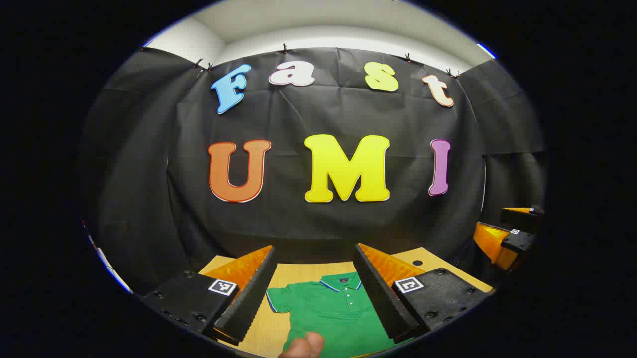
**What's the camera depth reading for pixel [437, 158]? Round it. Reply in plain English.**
59 centimeters.

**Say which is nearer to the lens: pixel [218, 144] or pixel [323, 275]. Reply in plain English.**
Pixel [323, 275] is closest.

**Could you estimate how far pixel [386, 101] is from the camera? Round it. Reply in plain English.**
About 60 centimeters from the camera.

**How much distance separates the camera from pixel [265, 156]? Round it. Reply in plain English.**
That's 61 centimeters.

